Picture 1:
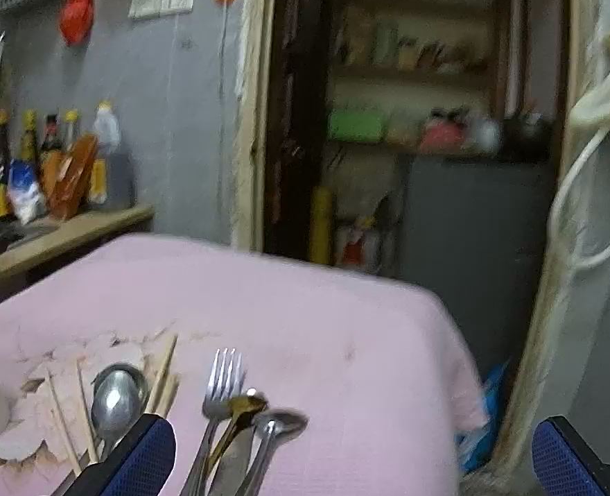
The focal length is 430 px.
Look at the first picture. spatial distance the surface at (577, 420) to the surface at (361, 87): 1.81 meters.
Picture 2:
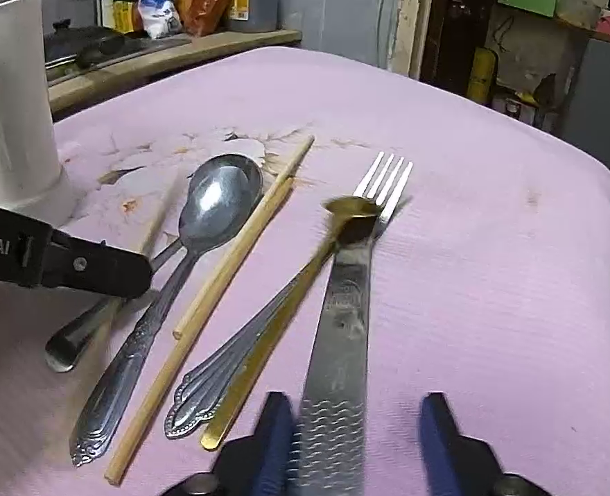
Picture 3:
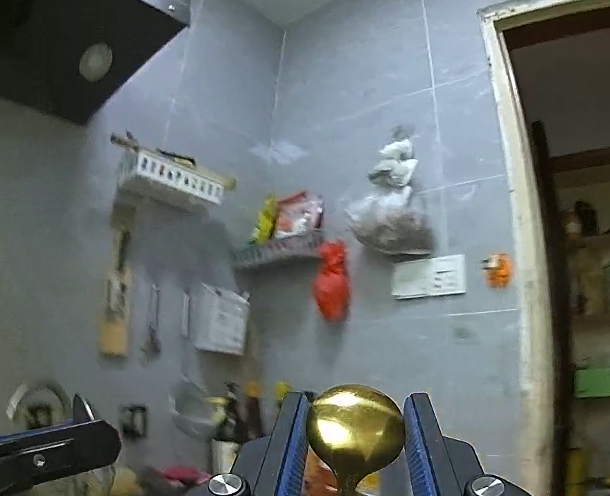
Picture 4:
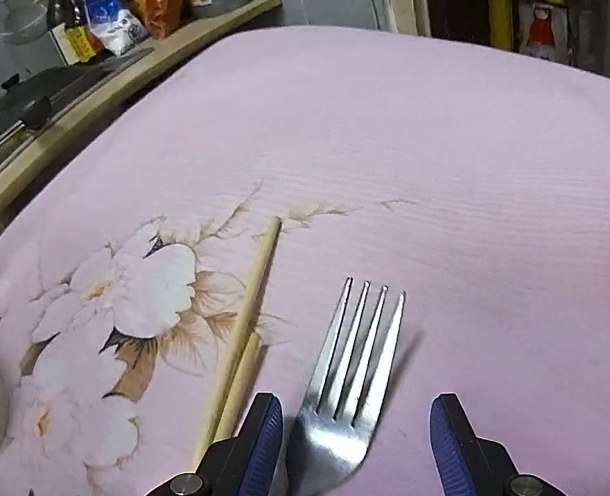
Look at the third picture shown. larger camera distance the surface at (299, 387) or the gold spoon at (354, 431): The surface at (299, 387).
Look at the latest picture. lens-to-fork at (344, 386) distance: 0.13 meters.
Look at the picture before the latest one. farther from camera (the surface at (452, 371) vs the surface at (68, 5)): The surface at (452, 371).
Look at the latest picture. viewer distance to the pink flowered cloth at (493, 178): 0.18 meters.
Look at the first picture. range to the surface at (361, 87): 2.09 meters.
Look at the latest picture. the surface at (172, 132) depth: 0.31 meters.
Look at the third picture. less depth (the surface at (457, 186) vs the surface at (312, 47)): The surface at (457, 186).
